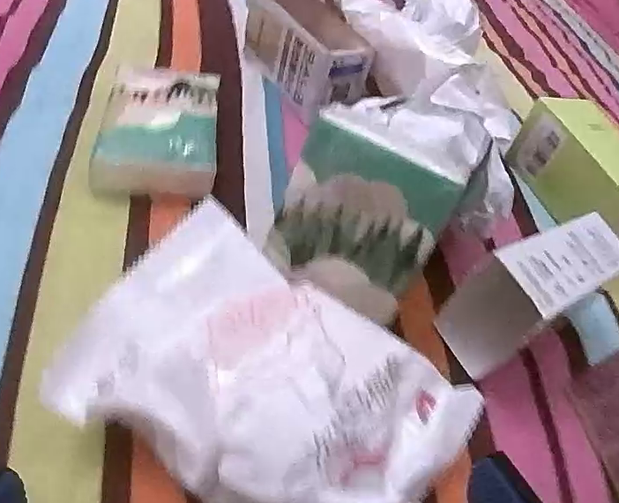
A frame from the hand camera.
At what distance from the camera does the spot at x=357, y=0 appear?
1) 7.4 centimeters 2) 26.3 centimeters 3) 14.0 centimeters
Answer: 2
How long would a straight line from the spot at x=357, y=0 to the spot at x=556, y=441 be?
1) 54.2 centimeters 2) 22.8 centimeters 3) 35.2 centimeters
Answer: 2
Taking depth into account, what's the distance between the spot at x=563, y=70 and the spot at x=151, y=100?
1) 41.6 centimeters 2) 341.0 centimeters 3) 169.1 centimeters 4) 83.9 centimeters
Answer: 1
Which is closer to the camera if you compare the spot at x=151, y=100 and the spot at x=334, y=215?
1) the spot at x=151, y=100 2) the spot at x=334, y=215
Answer: 2
which is deeper the spot at x=563, y=70 or the spot at x=133, y=25
1) the spot at x=133, y=25 2) the spot at x=563, y=70
Answer: 2
